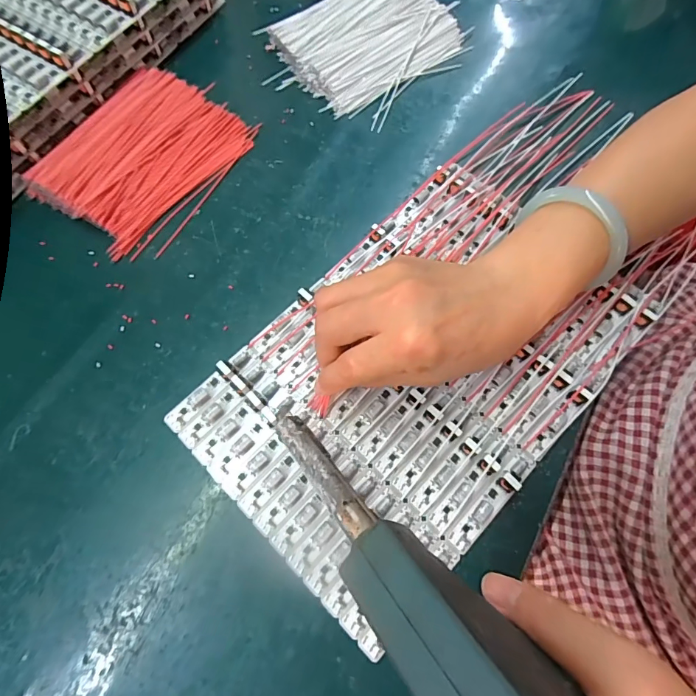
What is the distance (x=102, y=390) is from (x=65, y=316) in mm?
66

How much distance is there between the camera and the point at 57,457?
0.894ft

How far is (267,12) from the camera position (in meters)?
0.417

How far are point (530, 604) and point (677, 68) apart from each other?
2.113 ft

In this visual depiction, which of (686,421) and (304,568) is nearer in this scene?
(304,568)

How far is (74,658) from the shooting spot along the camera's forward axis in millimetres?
236

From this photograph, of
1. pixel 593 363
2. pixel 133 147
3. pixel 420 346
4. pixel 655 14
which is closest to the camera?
pixel 420 346

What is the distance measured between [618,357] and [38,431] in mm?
390

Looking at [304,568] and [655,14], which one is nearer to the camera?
[304,568]

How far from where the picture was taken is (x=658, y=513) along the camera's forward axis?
290 mm

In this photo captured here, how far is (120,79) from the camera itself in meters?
0.368

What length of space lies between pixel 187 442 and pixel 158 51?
1.173 feet

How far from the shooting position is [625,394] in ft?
1.109

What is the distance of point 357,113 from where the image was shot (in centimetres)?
37.3

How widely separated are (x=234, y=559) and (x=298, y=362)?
0.419 ft

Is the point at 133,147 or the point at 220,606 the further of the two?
the point at 133,147

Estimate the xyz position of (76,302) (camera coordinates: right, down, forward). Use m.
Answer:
(-0.199, -0.033, 0.309)

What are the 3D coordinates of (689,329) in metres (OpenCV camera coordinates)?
(0.271, -0.015, 0.336)

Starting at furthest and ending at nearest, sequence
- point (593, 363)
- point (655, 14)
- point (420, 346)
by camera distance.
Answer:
point (655, 14)
point (593, 363)
point (420, 346)

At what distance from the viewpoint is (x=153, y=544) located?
0.257 m

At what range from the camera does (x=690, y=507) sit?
0.880ft

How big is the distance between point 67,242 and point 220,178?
5.00 inches

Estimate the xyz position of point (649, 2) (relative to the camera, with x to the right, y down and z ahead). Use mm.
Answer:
(346, -396, 485)
